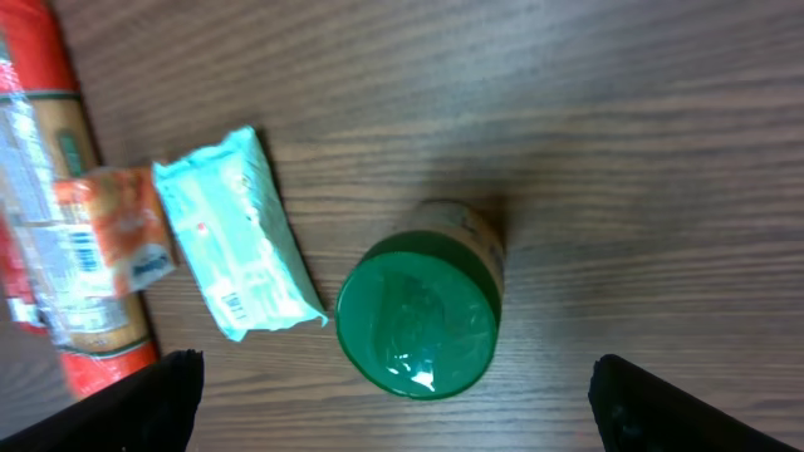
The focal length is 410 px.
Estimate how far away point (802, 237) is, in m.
0.19
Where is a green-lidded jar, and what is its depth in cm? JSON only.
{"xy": [420, 299], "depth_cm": 15.5}
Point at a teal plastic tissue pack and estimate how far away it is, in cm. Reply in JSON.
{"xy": [216, 190], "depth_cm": 23.5}
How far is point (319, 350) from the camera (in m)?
0.28
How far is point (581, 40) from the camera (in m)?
0.19
